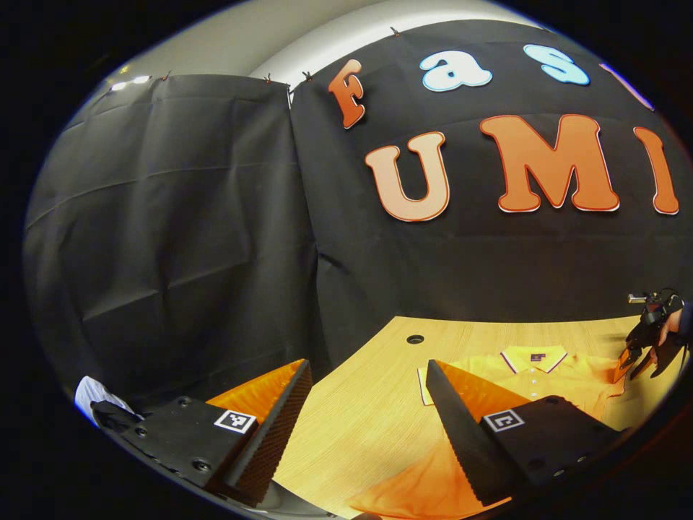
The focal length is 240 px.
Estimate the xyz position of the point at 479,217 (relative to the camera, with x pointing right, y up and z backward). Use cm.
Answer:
(36.6, 13.9, -55.4)

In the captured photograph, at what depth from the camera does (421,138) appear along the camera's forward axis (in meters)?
0.573

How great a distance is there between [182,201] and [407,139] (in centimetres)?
71.4

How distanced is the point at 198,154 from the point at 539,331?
119.3 centimetres

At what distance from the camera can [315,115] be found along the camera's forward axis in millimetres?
782

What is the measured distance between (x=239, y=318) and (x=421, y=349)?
57.2 centimetres

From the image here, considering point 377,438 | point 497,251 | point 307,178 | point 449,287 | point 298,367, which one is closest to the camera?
point 298,367

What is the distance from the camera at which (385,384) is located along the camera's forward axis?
440 mm

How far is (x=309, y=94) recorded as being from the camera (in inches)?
30.22

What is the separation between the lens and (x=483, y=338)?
0.521 metres

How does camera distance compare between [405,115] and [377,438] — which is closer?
[377,438]

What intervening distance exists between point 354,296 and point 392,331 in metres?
0.243

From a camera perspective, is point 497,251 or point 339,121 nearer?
point 497,251

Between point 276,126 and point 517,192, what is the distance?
90.5 cm

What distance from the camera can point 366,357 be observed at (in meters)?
0.571

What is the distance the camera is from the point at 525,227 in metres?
0.476

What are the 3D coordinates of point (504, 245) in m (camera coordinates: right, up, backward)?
(0.435, 0.048, -0.533)

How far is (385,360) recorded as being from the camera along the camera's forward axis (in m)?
0.539

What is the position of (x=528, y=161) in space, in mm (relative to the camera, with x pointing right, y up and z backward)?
(450, 292, -398)

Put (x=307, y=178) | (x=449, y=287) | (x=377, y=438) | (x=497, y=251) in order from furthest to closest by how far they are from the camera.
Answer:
(x=307, y=178) → (x=449, y=287) → (x=497, y=251) → (x=377, y=438)

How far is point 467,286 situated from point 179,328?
898 mm

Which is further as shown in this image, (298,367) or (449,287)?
(449,287)

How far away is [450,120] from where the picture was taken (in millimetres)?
493
